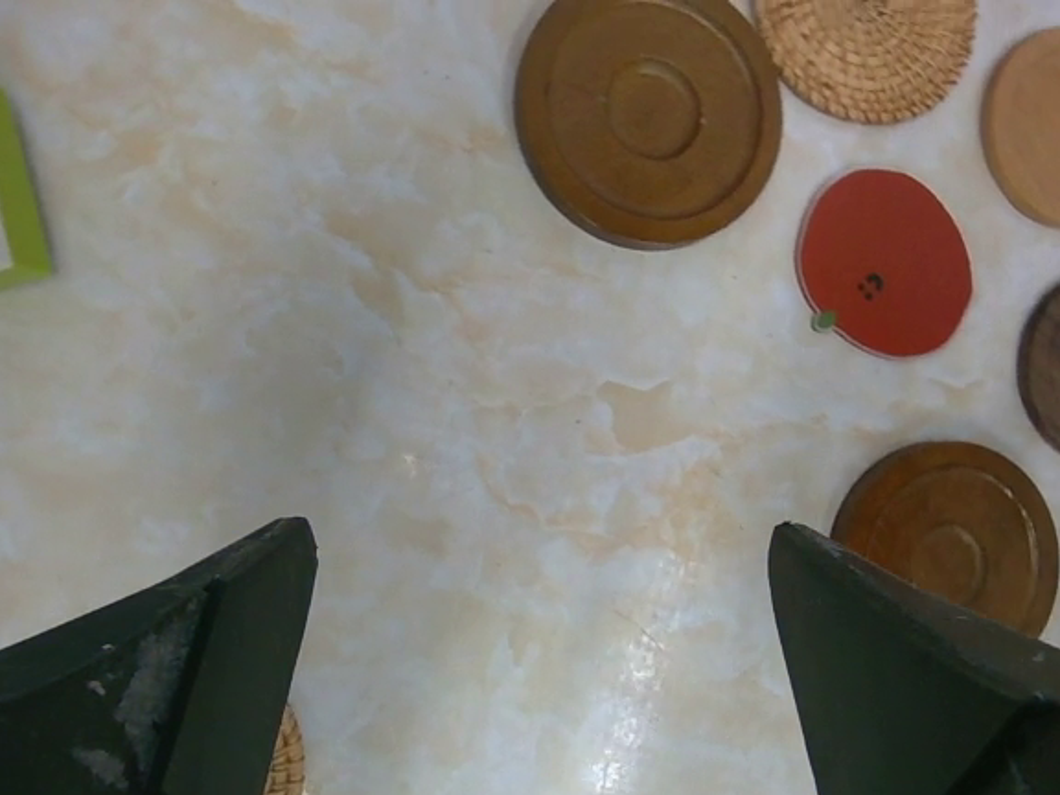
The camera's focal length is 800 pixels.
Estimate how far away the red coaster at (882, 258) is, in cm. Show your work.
Actual size ≈ 7.8 cm
Opposite edges: (850, 341), (921, 183)
Size in the image = √((921 - 850)² + (341 - 183)²) = 173 px
Depth = focal length · actual size / size in the image = 800 · 7.8 / 173 = 36.1 cm
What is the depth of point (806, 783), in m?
0.337
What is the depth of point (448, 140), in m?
0.304
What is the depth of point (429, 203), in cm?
30.2
